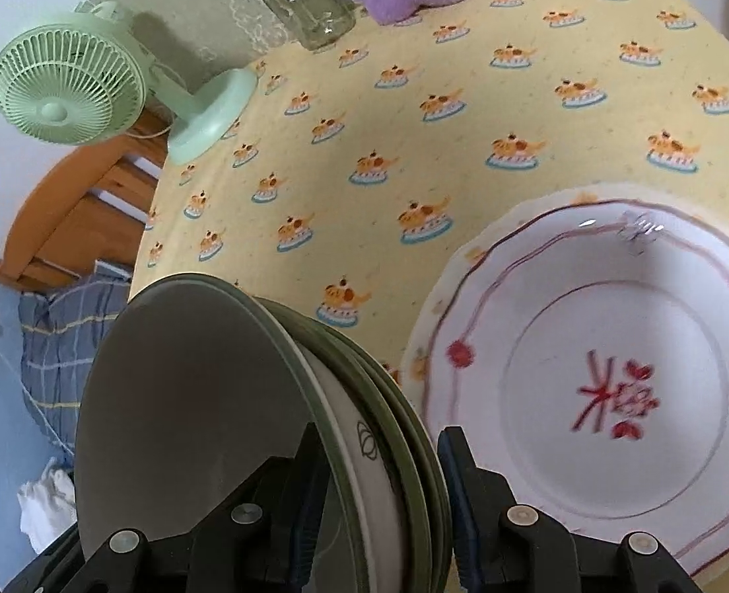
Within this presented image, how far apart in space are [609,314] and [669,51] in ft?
0.87

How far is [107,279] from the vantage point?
953mm

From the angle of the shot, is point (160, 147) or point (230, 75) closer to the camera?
point (230, 75)

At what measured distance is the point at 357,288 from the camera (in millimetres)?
286

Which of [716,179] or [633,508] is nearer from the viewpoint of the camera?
[633,508]

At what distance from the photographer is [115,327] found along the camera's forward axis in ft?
0.37

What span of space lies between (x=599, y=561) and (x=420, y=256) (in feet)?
0.74

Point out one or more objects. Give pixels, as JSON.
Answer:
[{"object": "glass jar", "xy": [306, 4]}]

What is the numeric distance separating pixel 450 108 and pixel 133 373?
0.30m

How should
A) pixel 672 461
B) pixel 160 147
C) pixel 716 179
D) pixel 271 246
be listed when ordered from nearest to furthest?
1. pixel 672 461
2. pixel 716 179
3. pixel 271 246
4. pixel 160 147

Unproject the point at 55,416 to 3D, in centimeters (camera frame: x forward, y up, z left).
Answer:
(86.1, -30.6, 87.4)

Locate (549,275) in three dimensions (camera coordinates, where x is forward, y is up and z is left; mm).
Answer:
(185, 12, -90)

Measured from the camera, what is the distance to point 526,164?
25.5 cm

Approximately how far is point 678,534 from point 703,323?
9.8 cm

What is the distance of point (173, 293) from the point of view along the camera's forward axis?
10.4 cm

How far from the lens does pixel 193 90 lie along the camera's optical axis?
0.59 metres

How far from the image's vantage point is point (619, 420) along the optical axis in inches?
6.08

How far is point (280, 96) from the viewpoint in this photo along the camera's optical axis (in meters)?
0.45
